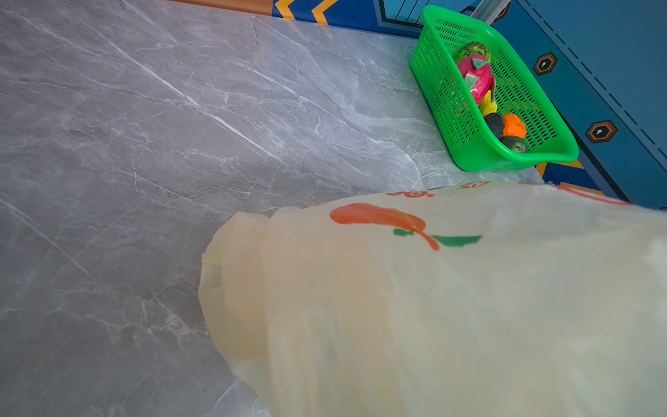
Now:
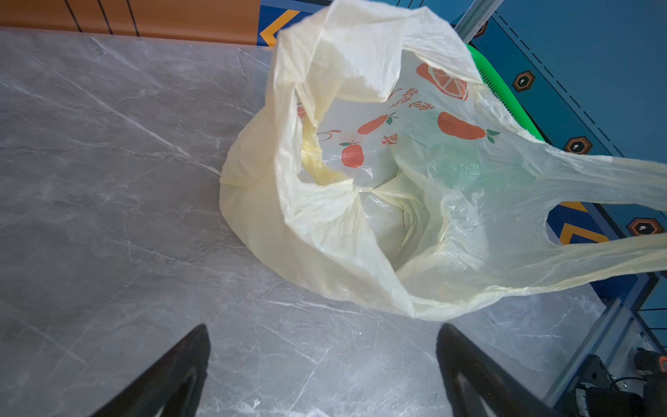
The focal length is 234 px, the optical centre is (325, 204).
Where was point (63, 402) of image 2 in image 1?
[64, 303]
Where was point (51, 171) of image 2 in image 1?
[70, 104]
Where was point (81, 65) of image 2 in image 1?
[105, 17]
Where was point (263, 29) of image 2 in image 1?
[278, 0]
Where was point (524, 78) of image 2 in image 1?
[546, 61]
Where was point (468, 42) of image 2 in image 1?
[489, 24]
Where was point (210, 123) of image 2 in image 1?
[220, 78]
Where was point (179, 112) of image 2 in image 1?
[191, 65]
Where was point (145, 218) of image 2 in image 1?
[152, 154]
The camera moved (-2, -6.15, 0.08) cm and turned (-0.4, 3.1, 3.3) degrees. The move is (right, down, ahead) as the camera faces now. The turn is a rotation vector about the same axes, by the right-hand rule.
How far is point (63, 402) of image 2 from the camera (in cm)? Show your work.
In image 1: (64, 303)
Lens distortion: small, but non-square pixels can throw off triangulation
Estimated depth ≈ 19.7 cm
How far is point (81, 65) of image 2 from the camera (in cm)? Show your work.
In image 1: (105, 17)
Lens distortion: small, but non-square pixels can throw off triangulation
Estimated depth ≈ 32.1 cm
